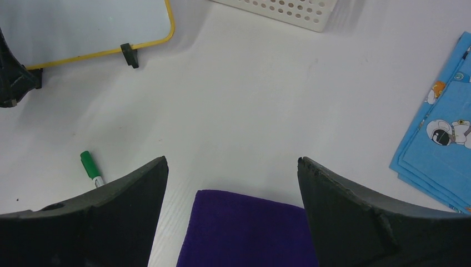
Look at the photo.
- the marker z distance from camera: 12 in.
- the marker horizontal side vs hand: Left.
